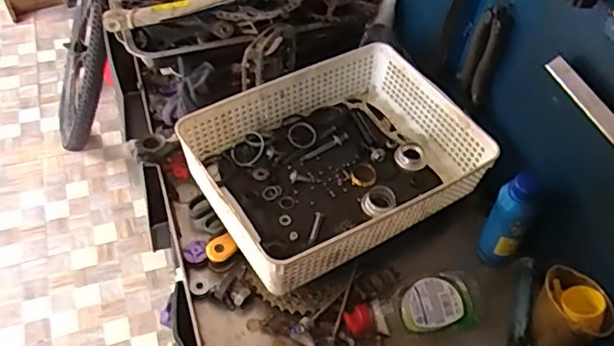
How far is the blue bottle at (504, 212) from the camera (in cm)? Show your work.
Opposite edges: (530, 172), (488, 264)
Real size ≈ 12.1 cm
Size in pixels = sqrt((530 - 488)^2 + (264 - 172)^2) = 101 px
Focal length ≈ 550 px
Depth = focal length * real size / size in pixels = 550 * 12.1 / 101 = 65.9 cm
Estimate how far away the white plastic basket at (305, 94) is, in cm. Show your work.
Opposite edges: (220, 221), (450, 98)
Real size ≈ 33.2 cm
Size in pixels = sqrt((450 - 220)^2 + (221 - 98)^2) = 261 px
Depth = focal length * real size / size in pixels = 550 * 33.2 / 261 = 70.0 cm
